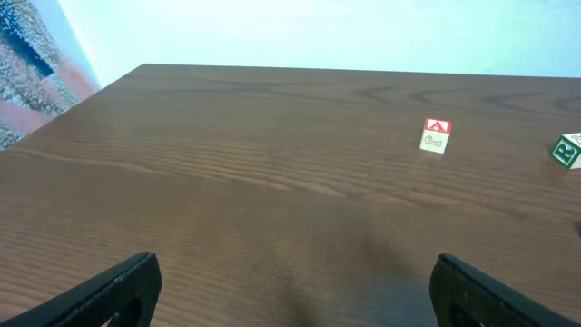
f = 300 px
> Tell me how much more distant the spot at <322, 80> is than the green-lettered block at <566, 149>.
227 mm
